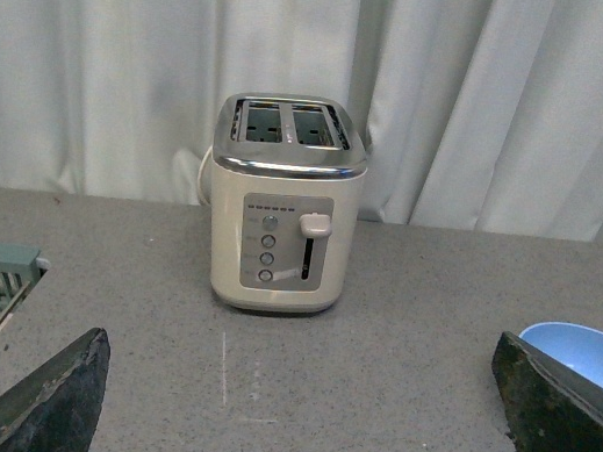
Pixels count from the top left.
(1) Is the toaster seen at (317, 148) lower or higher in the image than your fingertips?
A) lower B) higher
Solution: B
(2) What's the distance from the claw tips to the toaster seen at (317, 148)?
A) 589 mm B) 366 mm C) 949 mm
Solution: B
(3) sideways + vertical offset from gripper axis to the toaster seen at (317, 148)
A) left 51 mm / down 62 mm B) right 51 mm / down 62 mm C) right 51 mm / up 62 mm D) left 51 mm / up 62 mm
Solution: B
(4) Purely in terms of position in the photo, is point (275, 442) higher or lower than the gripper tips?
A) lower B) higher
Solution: A
